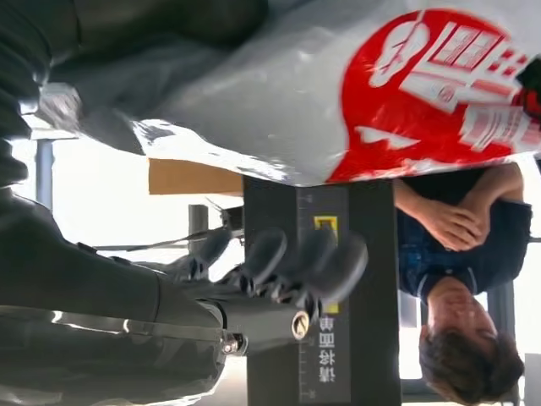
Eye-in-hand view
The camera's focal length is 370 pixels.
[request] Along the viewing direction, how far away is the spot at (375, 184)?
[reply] 33.5 cm
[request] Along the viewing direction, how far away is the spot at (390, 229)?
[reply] 33.1 cm
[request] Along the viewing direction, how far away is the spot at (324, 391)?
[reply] 32.3 cm
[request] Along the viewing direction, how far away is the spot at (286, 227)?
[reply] 34.0 cm
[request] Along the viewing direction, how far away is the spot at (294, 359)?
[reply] 32.8 cm
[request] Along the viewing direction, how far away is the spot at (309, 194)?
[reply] 34.1 cm
